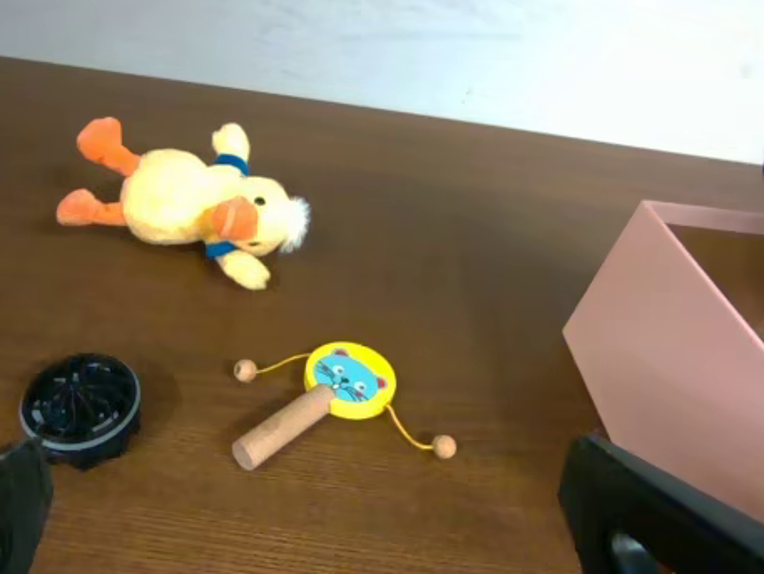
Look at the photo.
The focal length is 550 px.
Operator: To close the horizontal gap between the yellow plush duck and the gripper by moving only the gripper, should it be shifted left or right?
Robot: Left
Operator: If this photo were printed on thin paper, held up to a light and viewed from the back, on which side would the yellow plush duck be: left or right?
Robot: Right
